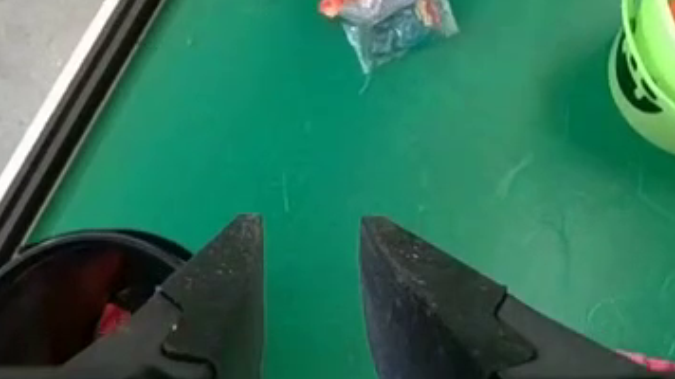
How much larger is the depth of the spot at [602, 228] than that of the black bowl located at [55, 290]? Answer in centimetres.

About 6 centimetres

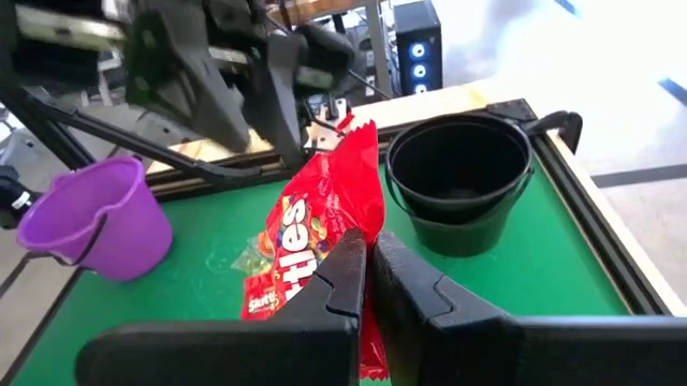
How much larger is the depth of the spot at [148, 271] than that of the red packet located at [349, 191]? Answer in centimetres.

About 41 centimetres

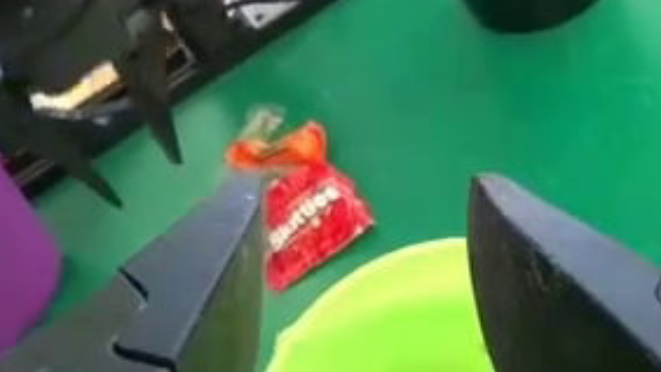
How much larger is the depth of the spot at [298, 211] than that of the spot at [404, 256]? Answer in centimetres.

About 19 centimetres

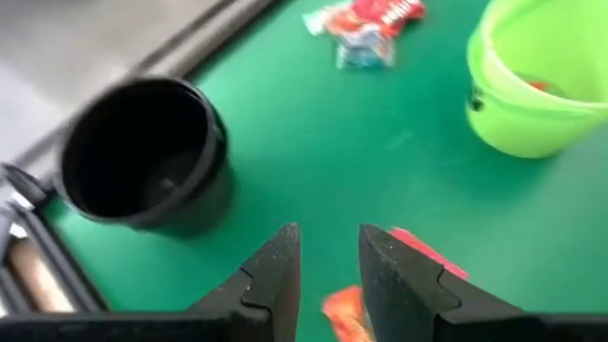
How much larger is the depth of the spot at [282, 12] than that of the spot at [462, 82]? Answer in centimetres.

About 9 centimetres

